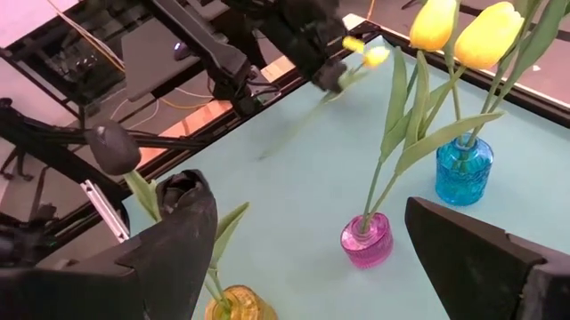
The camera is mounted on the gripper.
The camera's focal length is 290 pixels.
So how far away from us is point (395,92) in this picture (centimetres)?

Depth: 28.5 cm.

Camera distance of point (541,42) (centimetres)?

It's roughly 25.0 cm from the lens.

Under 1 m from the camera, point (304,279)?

Yes.

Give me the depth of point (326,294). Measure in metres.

Roughly 0.401 m from the viewpoint.

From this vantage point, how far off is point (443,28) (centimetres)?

Estimated at 25.3 cm.

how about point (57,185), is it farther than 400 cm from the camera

No.

